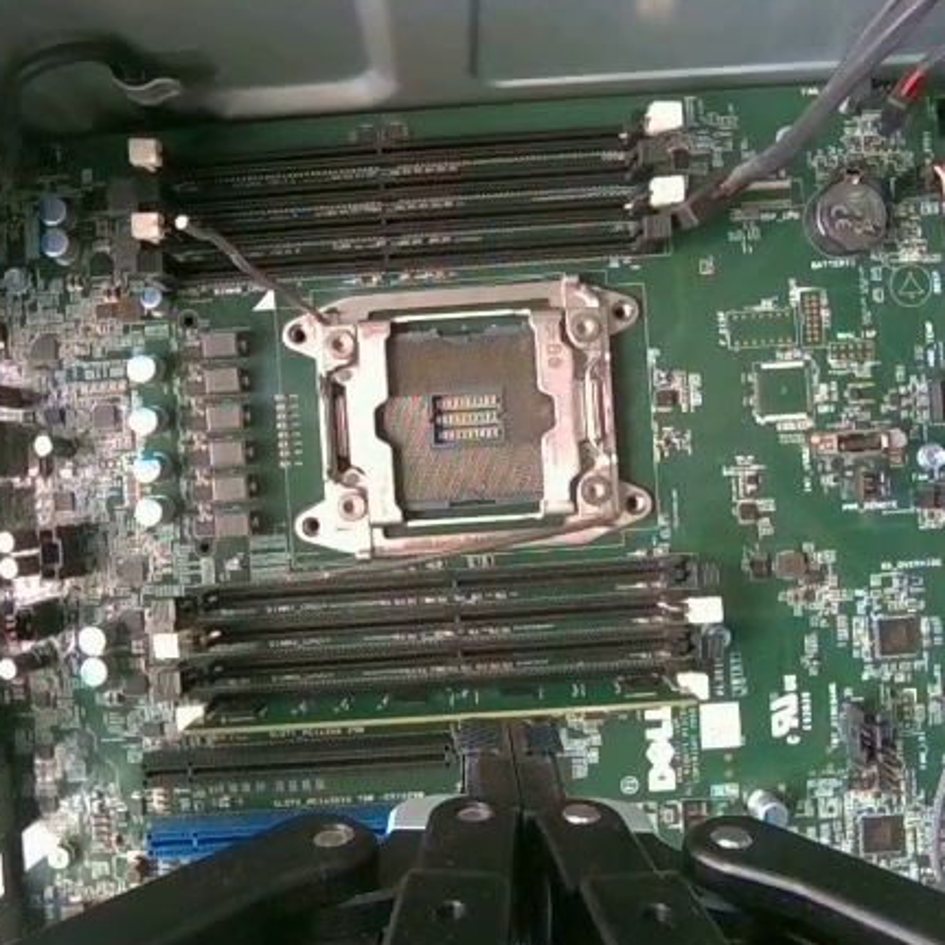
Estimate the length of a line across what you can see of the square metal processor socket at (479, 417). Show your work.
True size ≈ 8.6 cm
Opposite edges: (320, 430), (615, 407)
Size in the image = √((615 - 320)² + (430 - 407)²) = 296 px
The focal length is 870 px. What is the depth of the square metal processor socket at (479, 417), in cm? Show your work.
Depth = focal length · true size / size in the image = 870 · 8.6 / 296 = 25.3 cm
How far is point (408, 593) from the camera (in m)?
0.255
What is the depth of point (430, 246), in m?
0.254
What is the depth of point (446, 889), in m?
0.085
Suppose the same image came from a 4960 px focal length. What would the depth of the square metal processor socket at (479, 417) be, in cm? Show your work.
Depth = focal length · true size / size in the image = 4960 · 8.6 / 296 = 144.1 cm
